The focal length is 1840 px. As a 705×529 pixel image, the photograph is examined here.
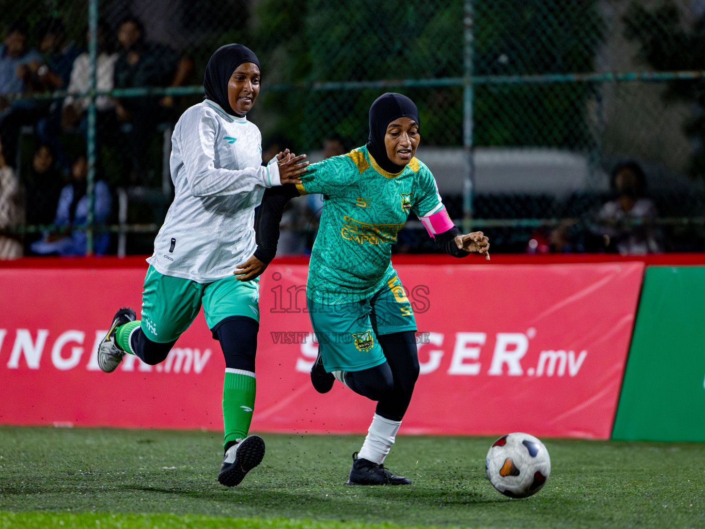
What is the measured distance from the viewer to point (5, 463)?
36.8 ft

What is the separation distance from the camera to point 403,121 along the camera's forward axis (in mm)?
9289

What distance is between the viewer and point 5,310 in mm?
15809

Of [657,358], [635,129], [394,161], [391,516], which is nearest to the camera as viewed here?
[391,516]

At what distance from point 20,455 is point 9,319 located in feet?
12.9

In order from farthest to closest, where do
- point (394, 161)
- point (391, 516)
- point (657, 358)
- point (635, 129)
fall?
point (635, 129), point (657, 358), point (394, 161), point (391, 516)

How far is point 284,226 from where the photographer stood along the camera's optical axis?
16546 millimetres

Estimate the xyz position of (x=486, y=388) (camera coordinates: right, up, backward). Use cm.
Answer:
(107, -99, -1461)

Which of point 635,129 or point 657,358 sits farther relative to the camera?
point 635,129

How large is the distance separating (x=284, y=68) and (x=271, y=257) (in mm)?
18248

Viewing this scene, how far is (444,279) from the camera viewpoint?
15.1m

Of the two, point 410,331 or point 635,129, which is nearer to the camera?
point 410,331

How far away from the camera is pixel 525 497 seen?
353 inches

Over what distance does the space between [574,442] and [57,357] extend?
14.6 ft

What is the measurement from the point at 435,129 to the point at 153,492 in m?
13.7

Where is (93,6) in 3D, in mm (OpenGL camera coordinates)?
(-2468, 2456, -17497)

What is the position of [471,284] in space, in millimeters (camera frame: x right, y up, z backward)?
(972, -166, -14986)

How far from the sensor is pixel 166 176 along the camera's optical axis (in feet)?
60.3

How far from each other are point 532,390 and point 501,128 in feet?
17.1

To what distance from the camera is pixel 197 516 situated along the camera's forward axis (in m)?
7.59

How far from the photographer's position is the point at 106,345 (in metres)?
11.3

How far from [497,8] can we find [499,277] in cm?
438

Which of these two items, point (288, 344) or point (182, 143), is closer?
point (182, 143)
